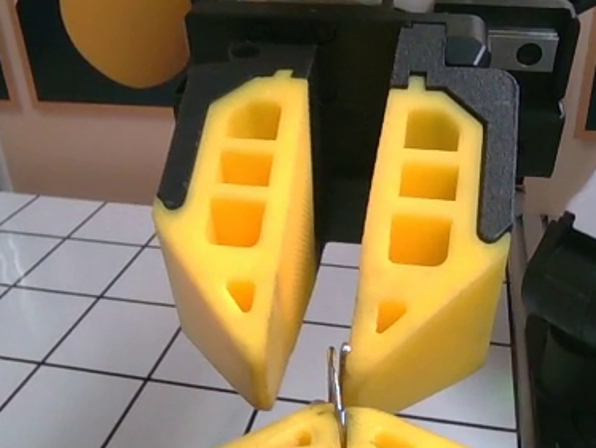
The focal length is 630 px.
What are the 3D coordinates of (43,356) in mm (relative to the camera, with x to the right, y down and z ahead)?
(-222, 116, 565)

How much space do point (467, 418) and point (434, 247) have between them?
40.4cm

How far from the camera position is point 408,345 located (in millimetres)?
103

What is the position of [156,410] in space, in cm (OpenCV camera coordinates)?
(-11.0, 14.6, 50.2)

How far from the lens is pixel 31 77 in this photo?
2.783ft

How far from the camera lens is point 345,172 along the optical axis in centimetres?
17.0

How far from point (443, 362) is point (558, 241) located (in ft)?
1.12

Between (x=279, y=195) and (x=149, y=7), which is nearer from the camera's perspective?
(x=279, y=195)

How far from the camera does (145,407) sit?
50.6cm

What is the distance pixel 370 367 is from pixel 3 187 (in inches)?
37.14

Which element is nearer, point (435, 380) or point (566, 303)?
point (435, 380)

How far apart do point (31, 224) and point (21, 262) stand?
0.09 metres

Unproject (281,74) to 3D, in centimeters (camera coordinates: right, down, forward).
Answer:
(-0.3, -3.2, 13.6)

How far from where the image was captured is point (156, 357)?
557 mm

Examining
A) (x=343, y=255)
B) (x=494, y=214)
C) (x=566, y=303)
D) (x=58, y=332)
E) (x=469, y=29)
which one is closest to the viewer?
(x=494, y=214)

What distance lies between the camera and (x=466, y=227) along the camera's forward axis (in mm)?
111

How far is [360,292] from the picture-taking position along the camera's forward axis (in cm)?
10.7

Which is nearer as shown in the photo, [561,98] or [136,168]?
[561,98]

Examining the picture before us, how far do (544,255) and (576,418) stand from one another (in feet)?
0.42

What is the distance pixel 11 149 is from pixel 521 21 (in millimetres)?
892

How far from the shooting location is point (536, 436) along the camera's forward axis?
1.485 ft

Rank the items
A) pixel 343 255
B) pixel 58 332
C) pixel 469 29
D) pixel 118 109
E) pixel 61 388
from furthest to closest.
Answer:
pixel 118 109, pixel 343 255, pixel 58 332, pixel 61 388, pixel 469 29

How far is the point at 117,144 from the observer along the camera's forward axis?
2.823 ft
